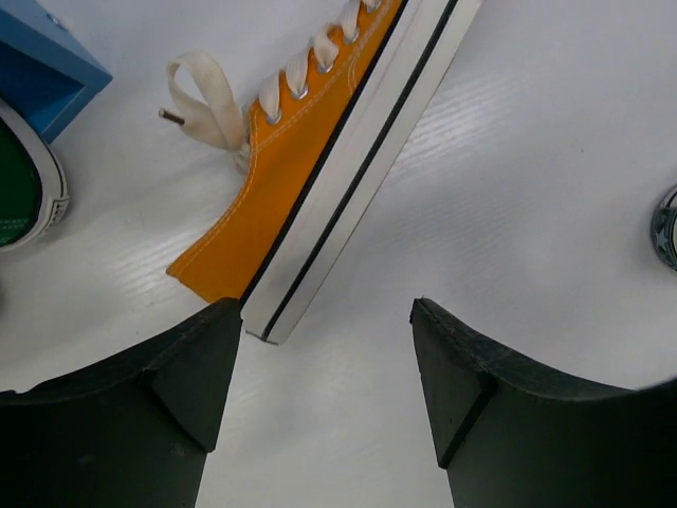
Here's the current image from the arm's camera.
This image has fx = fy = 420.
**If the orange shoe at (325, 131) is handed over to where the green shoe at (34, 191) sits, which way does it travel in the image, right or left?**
Left

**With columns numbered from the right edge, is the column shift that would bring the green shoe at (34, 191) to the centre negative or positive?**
Negative

